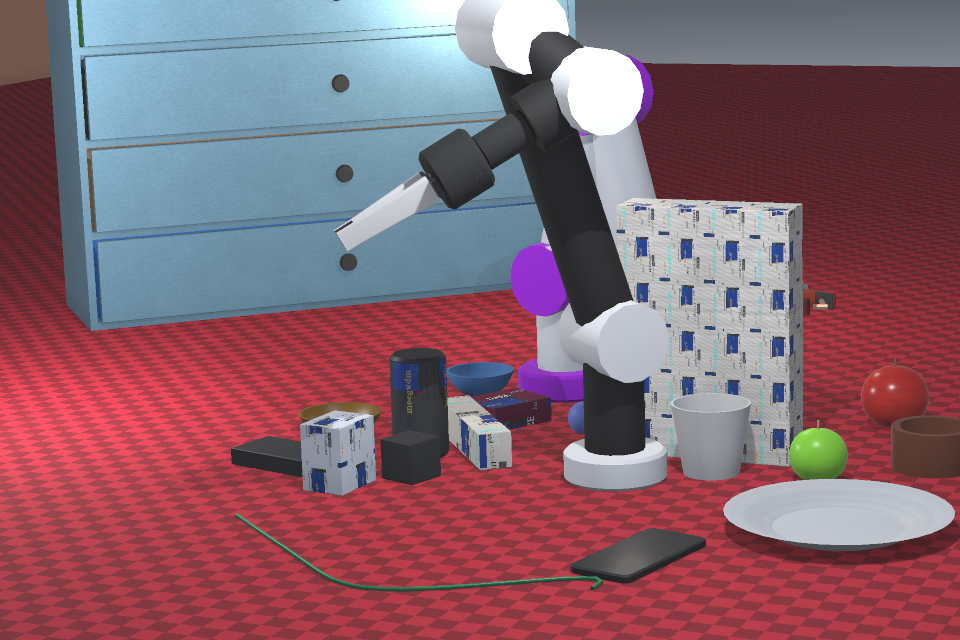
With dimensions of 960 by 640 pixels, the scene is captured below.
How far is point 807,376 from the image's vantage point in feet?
9.745

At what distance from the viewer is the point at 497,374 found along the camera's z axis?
9.706 ft

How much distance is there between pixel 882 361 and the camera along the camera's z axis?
3042 millimetres

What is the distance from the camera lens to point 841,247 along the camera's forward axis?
12.789 ft

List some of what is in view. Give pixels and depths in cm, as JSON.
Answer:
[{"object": "box", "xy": [338, 452], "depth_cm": 247.7}]

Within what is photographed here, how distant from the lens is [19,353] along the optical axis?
10.706 ft

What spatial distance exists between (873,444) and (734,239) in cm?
31.3

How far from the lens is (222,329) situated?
3.384 meters

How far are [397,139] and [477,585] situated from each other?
1.445 metres

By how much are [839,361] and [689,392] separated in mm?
536

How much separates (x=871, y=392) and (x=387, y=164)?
107.8 centimetres

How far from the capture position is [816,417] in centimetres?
275.8

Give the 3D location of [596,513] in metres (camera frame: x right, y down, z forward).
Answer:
(0.124, 0.205, 2.391)

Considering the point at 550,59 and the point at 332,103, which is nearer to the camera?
the point at 550,59

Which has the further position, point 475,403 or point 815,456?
point 475,403

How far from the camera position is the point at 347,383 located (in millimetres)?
3014

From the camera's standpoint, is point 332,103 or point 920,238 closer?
point 332,103

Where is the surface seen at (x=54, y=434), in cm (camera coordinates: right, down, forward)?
(-52.8, 14.2, 279.4)
